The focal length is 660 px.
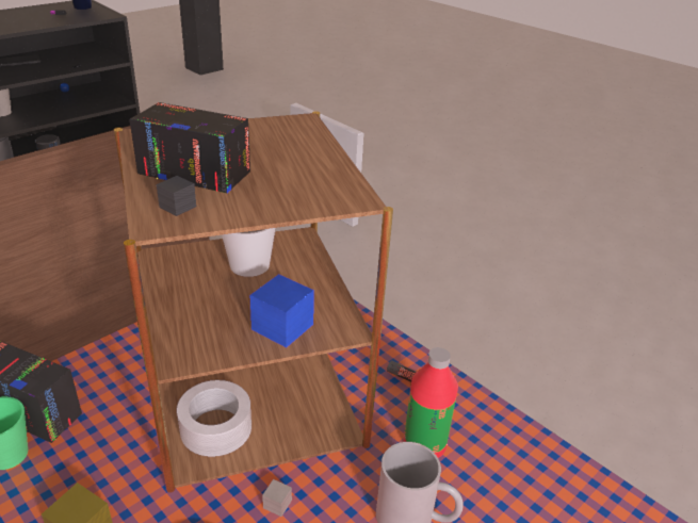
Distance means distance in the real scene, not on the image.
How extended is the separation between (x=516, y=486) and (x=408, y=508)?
0.210 metres

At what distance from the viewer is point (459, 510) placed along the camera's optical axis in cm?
86.2

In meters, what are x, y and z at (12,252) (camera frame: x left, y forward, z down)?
(0.703, 1.344, -0.018)

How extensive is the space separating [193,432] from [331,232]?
1.763 m

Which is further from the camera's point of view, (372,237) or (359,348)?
(372,237)

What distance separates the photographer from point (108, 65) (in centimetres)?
231.2

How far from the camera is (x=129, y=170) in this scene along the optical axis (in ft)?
2.731

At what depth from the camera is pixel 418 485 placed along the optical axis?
36.51 inches

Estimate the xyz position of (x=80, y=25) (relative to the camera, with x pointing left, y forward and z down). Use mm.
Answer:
(905, 2177, -797)

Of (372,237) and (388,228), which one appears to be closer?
(388,228)

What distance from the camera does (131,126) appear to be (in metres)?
0.788

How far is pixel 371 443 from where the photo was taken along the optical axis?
102.2cm

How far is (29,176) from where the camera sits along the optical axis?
4.261 ft

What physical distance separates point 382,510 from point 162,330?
15.15 inches

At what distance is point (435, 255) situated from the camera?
2572 millimetres

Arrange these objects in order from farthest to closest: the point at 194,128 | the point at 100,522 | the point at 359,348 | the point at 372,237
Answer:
the point at 372,237 > the point at 359,348 > the point at 100,522 > the point at 194,128

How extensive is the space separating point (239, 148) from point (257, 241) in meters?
0.198
